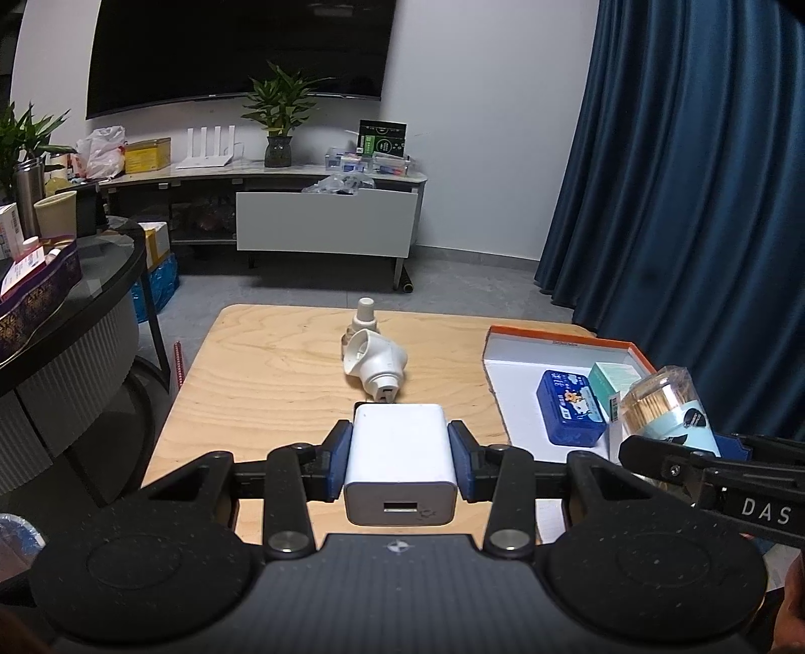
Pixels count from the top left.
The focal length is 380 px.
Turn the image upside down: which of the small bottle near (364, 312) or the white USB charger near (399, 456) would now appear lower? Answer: The small bottle
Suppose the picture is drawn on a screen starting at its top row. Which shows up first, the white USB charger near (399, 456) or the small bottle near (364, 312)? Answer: The small bottle
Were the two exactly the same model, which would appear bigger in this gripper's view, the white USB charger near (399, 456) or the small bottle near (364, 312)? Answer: The white USB charger
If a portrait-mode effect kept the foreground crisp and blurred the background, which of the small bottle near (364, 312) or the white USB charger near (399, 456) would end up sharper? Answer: The white USB charger
